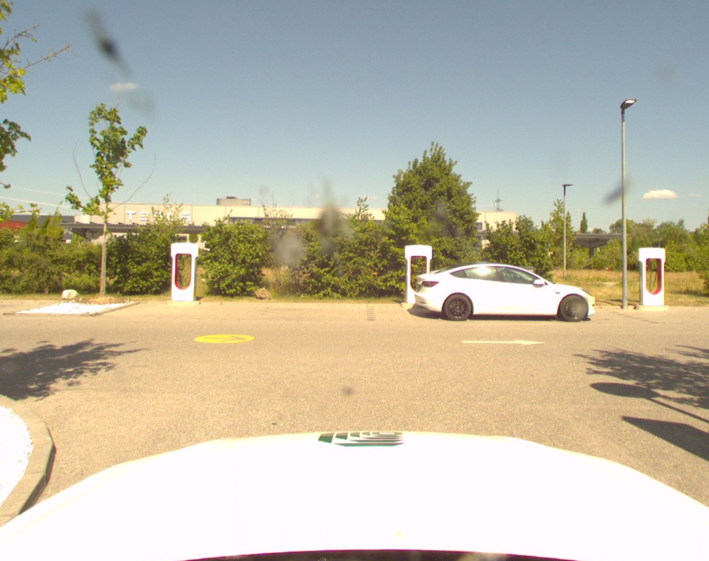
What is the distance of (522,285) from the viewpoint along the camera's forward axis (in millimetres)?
12934

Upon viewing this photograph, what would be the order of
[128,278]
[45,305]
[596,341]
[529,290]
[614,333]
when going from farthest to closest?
[128,278]
[45,305]
[529,290]
[614,333]
[596,341]

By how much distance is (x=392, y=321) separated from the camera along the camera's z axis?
481 inches

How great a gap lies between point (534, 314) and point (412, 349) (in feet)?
23.2

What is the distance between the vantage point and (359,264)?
1742 cm

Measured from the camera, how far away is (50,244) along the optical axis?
1778 centimetres

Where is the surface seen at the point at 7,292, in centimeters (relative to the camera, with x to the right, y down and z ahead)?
(-1244, 40, 1852)

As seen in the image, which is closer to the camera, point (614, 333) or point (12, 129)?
point (12, 129)

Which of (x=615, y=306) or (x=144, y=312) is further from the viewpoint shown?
(x=615, y=306)

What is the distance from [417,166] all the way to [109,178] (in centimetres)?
1166

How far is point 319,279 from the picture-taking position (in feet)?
59.1

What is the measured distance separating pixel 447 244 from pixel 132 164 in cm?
1133

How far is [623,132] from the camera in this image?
15.2m

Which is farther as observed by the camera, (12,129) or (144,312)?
(144,312)

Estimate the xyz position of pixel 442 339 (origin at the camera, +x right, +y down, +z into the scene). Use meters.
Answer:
(1.55, 1.01, 9.24)

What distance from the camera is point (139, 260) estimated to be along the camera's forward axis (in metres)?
17.6

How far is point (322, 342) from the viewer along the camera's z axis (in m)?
8.70

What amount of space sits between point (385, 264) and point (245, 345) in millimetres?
10348

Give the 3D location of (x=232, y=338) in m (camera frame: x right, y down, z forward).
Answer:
(-2.14, 0.98, 9.16)

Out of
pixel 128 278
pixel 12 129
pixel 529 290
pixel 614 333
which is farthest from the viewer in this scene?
pixel 128 278

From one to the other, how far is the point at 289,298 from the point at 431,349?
30.5 ft

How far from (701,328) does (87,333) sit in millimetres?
12560

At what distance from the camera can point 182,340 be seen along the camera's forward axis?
343 inches
